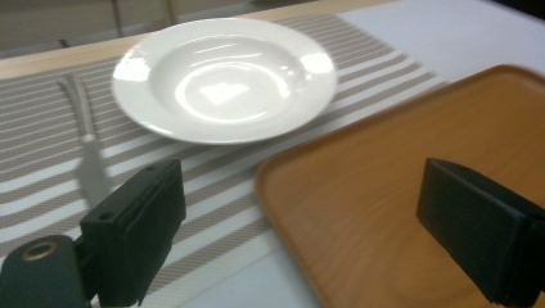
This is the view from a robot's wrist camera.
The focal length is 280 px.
Say the depth of pixel (522, 231). No need to be exact.
Around 60 millimetres.
ok so pixel (255, 112) and pixel (328, 175), which one is further away from the camera in this shot
Pixel (255, 112) is further away.
How much more depth does pixel (440, 62) have than pixel (375, 211)? No need to be exact.
Something like 158 millimetres.
